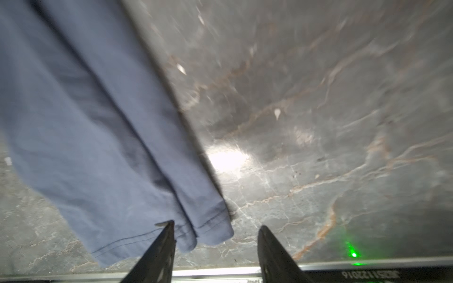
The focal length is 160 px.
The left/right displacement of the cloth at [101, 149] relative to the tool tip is 102 mm left.
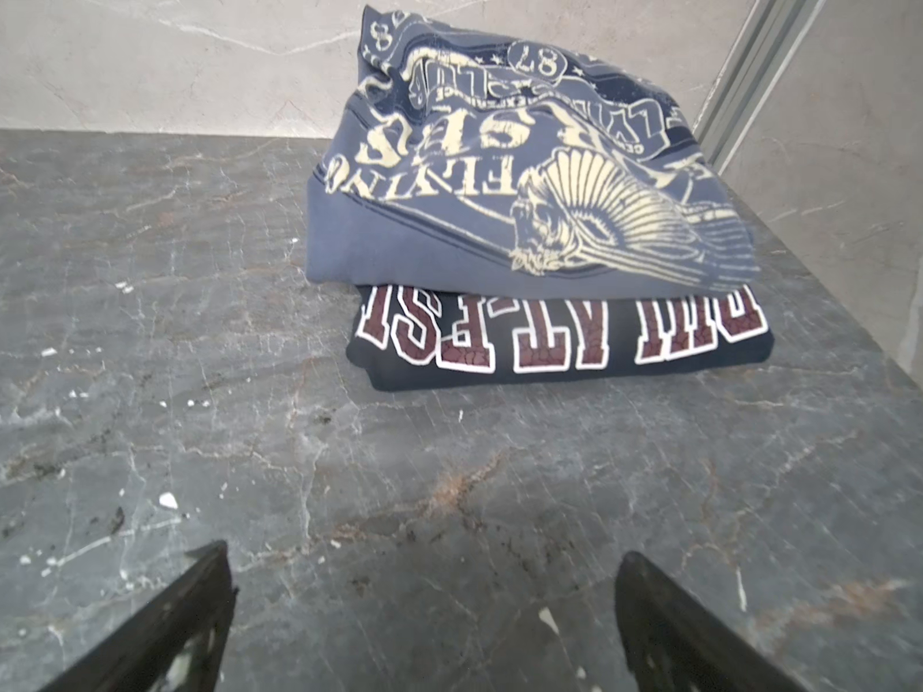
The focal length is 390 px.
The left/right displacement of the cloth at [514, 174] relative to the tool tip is 38 mm right.
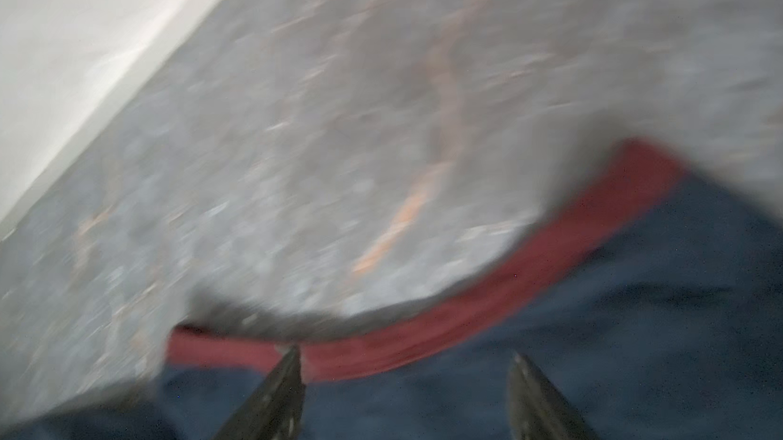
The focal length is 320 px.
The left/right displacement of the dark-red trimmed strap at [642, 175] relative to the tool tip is 91 mm right.
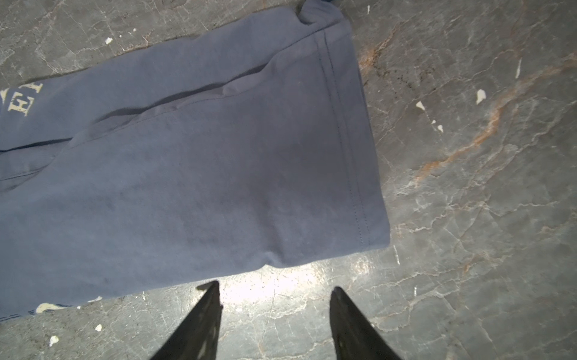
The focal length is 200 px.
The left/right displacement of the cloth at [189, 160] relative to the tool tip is 75 mm left.
